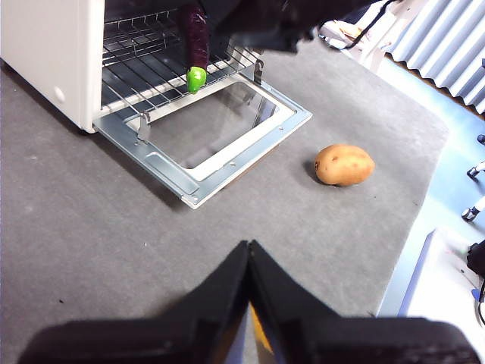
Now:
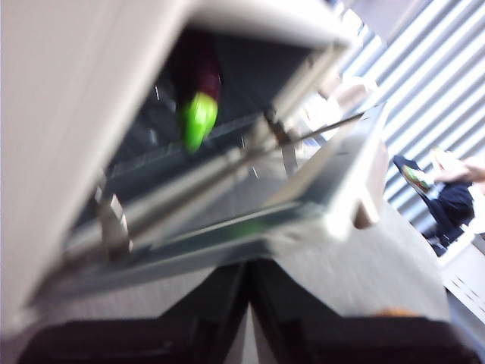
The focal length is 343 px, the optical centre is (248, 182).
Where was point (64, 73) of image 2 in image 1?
[74, 16]
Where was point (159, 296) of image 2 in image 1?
[171, 140]
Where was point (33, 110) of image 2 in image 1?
[71, 31]
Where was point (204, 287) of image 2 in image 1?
on the gripper
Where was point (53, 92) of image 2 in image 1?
[74, 23]
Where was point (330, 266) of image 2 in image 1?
[308, 133]
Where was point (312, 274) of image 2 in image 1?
[288, 136]
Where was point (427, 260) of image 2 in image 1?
[432, 133]
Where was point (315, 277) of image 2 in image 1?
[290, 138]
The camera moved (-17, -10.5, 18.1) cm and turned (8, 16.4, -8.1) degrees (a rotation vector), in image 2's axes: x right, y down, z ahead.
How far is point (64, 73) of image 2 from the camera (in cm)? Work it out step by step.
Same point in image 1: (74, 16)
Lens distortion: small
Corrected for the turn = (74, 16) rotated by (-8, -16.4, 8.1) degrees = (-28, 13)
Shift in x = -28 − 64 = -92 px
Pixels from centre = -28 − 248 = -276 px
Depth = (focal length × move right − pixels from centre × move ahead) ÷ shift = (343 × (-17) − (-276) × 18.1) ÷ (-92) = (-5831 − (-4995.6)) ÷ (-92) = -835.4 ÷ (-92) = 9.1 cm
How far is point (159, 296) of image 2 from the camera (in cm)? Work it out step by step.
Same point in image 1: (171, 140)
Lens distortion: small
Corrected for the turn = (171, 140) rotated by (-8, -16.4, 8.1) degrees = (63, 167)
Shift in y = 167 − 296 = -129 px
Pixels from centre = 167 − 182 = -15 px
Depth = (focal length × move down − pixels from centre × move ahead) ÷ shift = (343 × (-10.5) − (-15) × 18.1) ÷ (-129) = (-3601.5 − (-271.5)) ÷ (-129) = -3330 ÷ (-129) = 25.8 cm
